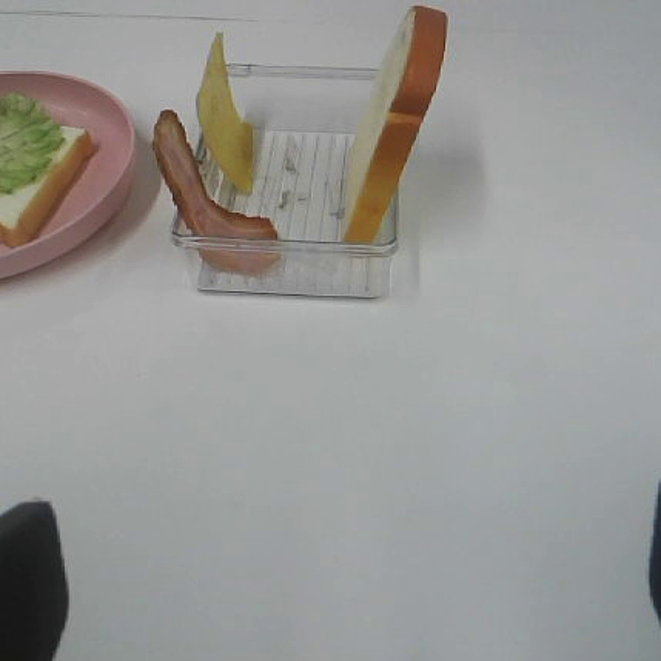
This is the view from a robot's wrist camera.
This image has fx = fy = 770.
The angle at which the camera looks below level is 49°.
